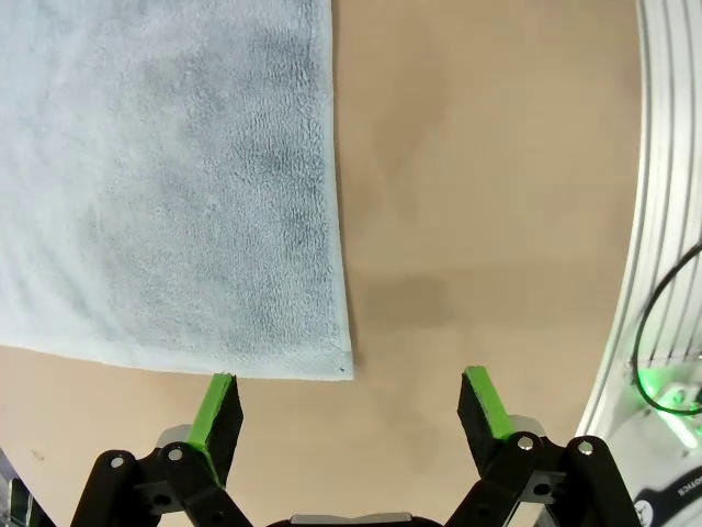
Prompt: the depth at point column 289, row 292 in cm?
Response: 19.6cm.

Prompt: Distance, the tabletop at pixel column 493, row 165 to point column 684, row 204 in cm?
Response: 28.7cm.

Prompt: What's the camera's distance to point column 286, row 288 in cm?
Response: 19.5cm.

